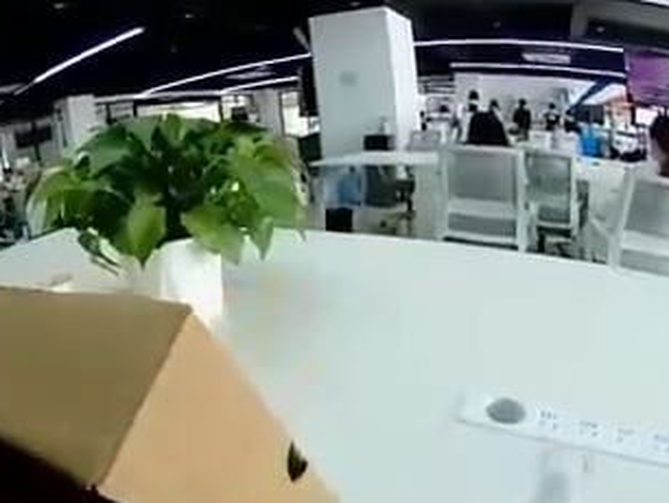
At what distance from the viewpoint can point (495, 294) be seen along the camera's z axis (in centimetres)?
70.5

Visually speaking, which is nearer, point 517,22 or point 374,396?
point 374,396

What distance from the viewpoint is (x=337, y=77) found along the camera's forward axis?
566.4 centimetres

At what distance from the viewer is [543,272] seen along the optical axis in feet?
2.640

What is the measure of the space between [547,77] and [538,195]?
4420mm

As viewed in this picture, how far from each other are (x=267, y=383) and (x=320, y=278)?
34.6 cm

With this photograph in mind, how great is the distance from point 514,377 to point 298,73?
618.3 centimetres

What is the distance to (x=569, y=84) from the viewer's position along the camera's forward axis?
19.430ft

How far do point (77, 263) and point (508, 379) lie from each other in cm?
101.1

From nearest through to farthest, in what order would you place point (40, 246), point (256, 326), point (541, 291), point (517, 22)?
point (256, 326) → point (541, 291) → point (40, 246) → point (517, 22)

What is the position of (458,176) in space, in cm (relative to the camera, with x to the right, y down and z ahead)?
(67.6, -41.6, 243.3)

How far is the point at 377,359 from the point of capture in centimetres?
51.6

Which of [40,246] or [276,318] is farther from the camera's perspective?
[40,246]

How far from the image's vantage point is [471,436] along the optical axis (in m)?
0.375

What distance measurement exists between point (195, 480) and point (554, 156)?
3041 mm

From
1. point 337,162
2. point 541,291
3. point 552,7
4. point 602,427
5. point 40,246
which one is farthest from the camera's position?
point 552,7

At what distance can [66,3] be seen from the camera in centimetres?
357.6

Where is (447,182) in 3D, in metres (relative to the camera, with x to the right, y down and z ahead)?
(0.625, -0.385, 2.483)

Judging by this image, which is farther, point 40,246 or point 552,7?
point 552,7

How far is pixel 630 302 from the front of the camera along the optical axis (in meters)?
0.653

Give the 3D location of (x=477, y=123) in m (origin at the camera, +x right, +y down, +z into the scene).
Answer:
(0.824, -0.730, 2.468)

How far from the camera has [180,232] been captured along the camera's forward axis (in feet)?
1.874

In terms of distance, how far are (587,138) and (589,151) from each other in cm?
16.0
